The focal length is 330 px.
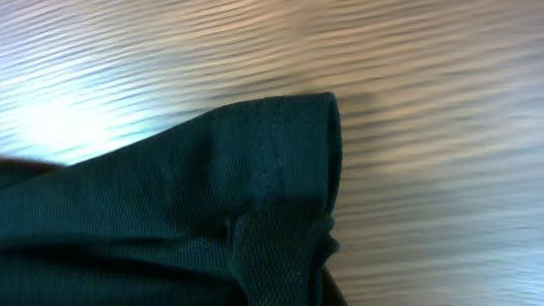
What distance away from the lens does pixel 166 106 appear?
109 mm

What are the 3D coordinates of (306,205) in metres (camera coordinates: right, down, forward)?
(0.011, 0.016, 0.098)

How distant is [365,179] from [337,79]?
0.031 meters

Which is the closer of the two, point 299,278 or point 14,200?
point 299,278

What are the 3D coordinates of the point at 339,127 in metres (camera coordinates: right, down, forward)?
(0.020, -0.008, 0.097)

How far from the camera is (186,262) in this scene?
0.367 feet

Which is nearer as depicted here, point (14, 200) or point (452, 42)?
point (452, 42)

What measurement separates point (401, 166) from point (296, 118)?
3.5 centimetres

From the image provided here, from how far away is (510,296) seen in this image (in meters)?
0.093

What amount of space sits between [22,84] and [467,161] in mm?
152

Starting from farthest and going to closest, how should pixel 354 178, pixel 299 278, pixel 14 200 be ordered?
pixel 14 200
pixel 354 178
pixel 299 278

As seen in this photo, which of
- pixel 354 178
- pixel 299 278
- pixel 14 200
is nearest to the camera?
pixel 299 278

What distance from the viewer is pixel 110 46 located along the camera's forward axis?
0.366ft

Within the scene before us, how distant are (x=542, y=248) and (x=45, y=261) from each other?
166mm

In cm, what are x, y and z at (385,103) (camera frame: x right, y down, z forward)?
(3.4, -1.5, 9.5)

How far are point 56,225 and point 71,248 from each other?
11 millimetres

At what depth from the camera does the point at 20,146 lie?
122 millimetres

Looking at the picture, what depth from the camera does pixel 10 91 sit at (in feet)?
0.397

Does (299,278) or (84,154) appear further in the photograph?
(84,154)

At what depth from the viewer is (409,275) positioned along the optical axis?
0.098m

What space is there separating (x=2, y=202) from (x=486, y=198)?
163 mm

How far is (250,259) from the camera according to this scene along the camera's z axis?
82 millimetres

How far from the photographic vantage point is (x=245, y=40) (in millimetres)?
102
